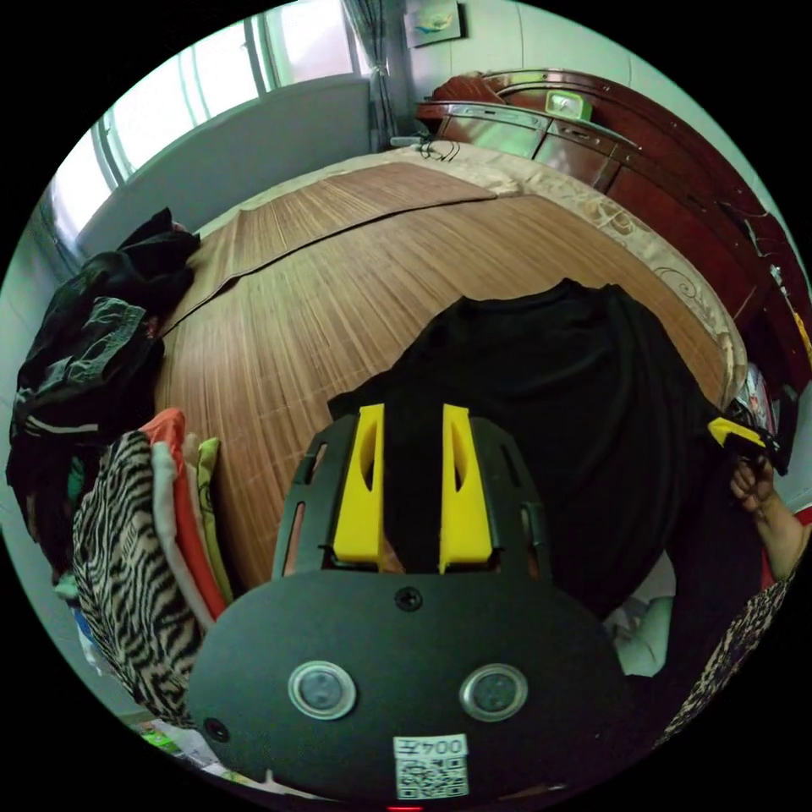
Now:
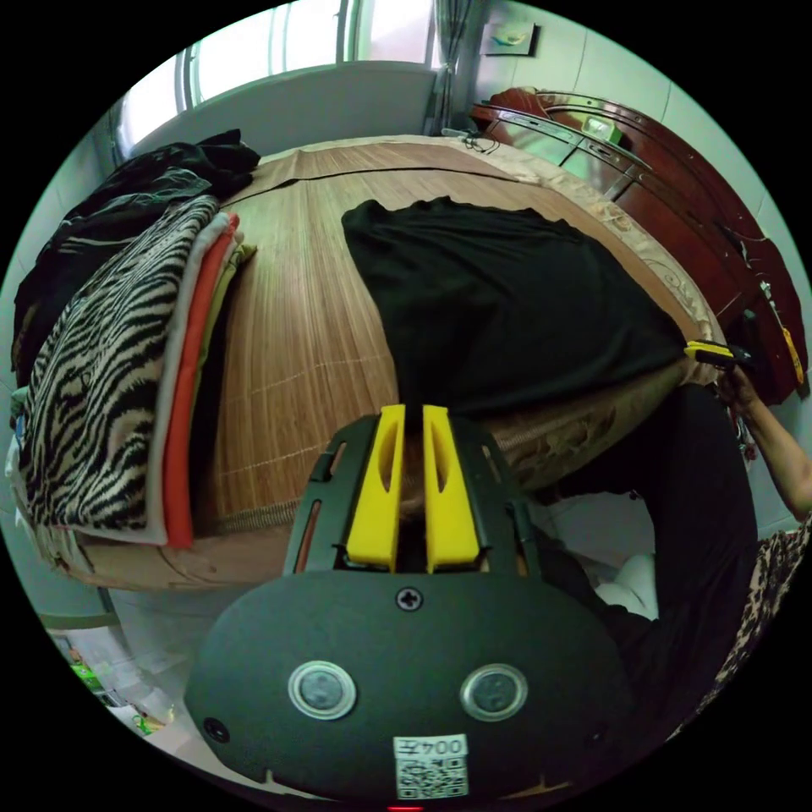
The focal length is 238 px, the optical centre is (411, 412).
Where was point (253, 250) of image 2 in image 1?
[216, 451]
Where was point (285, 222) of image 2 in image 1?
[236, 380]
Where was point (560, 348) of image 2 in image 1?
[589, 551]
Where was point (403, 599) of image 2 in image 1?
on the gripper
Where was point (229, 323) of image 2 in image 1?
[242, 576]
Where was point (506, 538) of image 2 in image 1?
on the gripper
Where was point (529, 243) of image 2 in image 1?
[548, 345]
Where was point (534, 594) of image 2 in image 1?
on the gripper
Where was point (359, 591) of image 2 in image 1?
on the gripper
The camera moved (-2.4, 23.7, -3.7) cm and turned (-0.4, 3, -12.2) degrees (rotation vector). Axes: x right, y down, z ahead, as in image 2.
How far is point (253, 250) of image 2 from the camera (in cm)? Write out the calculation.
Same point in image 1: (216, 451)
Lens distortion: too large to triangulate
Depth by eye: about 26.4 cm
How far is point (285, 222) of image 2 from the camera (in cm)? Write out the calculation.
Same point in image 1: (236, 380)
Lens distortion: too large to triangulate
Depth by eye: about 30.7 cm
